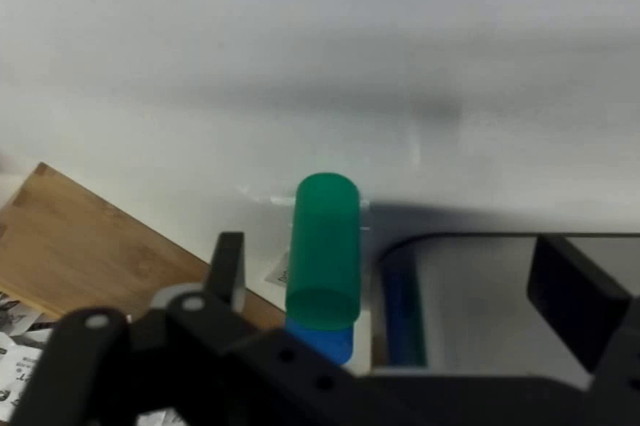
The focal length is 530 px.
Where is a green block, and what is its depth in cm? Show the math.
Position in the image: (325, 253)
Opposite edges: (322, 173), (322, 329)
Apparent size = 329 - 173 = 156 px
Real size ≈ 6.6 cm
Depth = focal length × real size / apparent size = 530 × 6.6 / 156 = 22.4 cm
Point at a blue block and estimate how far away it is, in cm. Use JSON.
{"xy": [333, 342], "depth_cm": 22.2}
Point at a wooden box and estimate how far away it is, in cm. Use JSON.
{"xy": [85, 240], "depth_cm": 24.0}
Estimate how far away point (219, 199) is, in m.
0.25
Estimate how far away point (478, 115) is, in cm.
20.2
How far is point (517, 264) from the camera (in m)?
0.23
